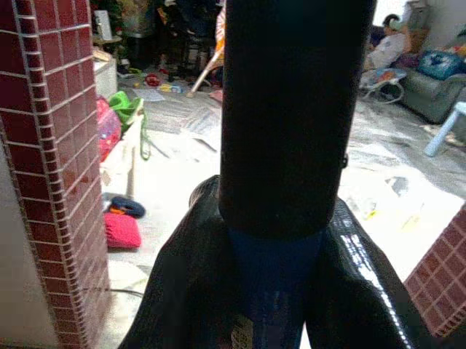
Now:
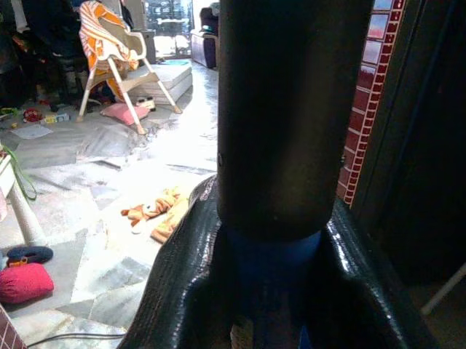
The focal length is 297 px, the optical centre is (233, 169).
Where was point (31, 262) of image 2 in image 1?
[127, 215]
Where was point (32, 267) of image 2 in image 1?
[127, 219]
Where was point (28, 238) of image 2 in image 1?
[130, 192]
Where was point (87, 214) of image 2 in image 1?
[179, 186]
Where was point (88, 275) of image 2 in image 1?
hidden
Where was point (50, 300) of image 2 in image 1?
[135, 256]
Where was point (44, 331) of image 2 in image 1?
[125, 282]
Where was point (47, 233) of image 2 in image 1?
[145, 192]
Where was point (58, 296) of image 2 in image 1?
[141, 254]
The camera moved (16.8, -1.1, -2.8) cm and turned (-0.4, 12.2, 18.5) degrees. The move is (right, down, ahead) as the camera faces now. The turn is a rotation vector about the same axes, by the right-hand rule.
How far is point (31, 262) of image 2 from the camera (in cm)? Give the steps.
Same point in image 1: (127, 215)
Lens distortion: small
Corrected for the turn = (127, 215) rotated by (0.4, -12.2, -18.5) degrees = (73, 263)
Disparity in x = 73 - 31 = 42 px
Pixels from centre = 73 - 233 = -160 px
Depth = (focal length * move right - pixels from centre * move ahead) / disparity = (297 * 16.8 - (-160) * (-2.8)) / 42 = (4989.6 - 448) / 42 = 4541.6 / 42 = 108.1 cm
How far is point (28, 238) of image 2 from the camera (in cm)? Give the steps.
Same point in image 1: (130, 192)
Lens distortion: small
Corrected for the turn = (130, 192) rotated by (0.4, -12.2, -18.5) degrees = (68, 238)
Disparity in x = 68 - 28 = 40 px
Pixels from centre = 68 - 233 = -165 px
Depth = (focal length * move right - pixels from centre * move ahead) / disparity = (297 * 16.8 - (-165) * (-2.8)) / 40 = (4989.6 - 462) / 40 = 4527.6 / 40 = 113.2 cm
